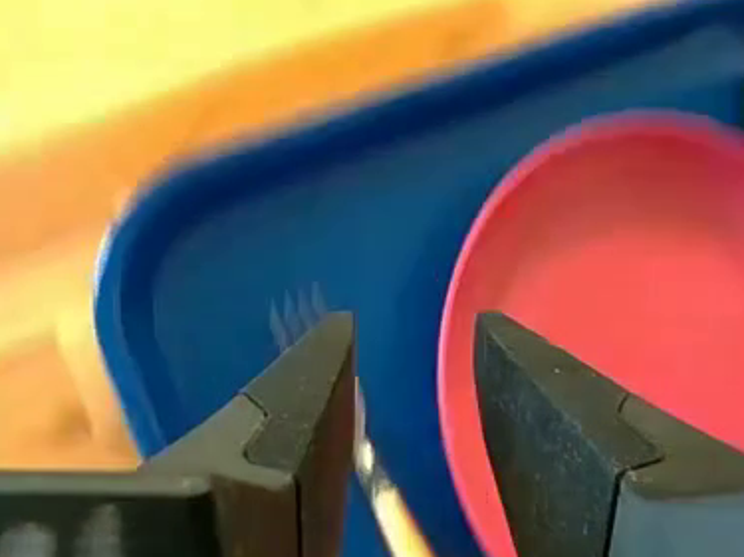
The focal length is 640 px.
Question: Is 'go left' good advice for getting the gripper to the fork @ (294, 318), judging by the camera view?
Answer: Yes.

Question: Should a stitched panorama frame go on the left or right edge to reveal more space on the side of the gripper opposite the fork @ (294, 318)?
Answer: Right.

